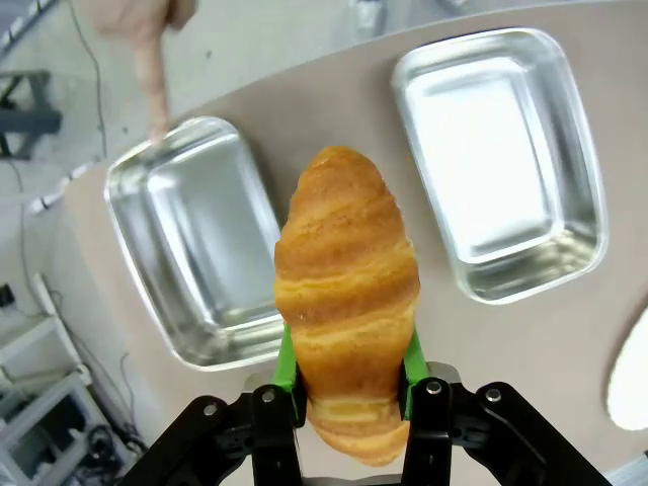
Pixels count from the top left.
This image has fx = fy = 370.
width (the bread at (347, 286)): 46 mm
